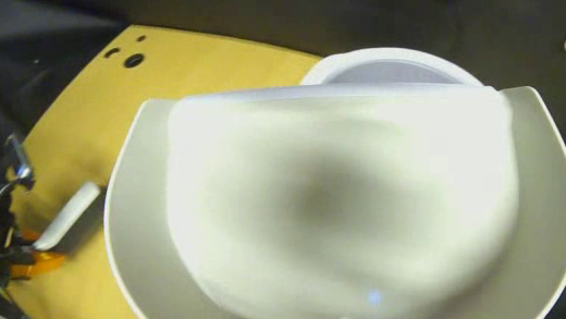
The distance from the camera to the wooden desktop at column 82, row 297 is 455 millimetres.
The distance from the camera to the garbage bin at column 392, row 65 is 388 millimetres.
The distance from the camera to the broom at column 69, row 217 is 467 millimetres.
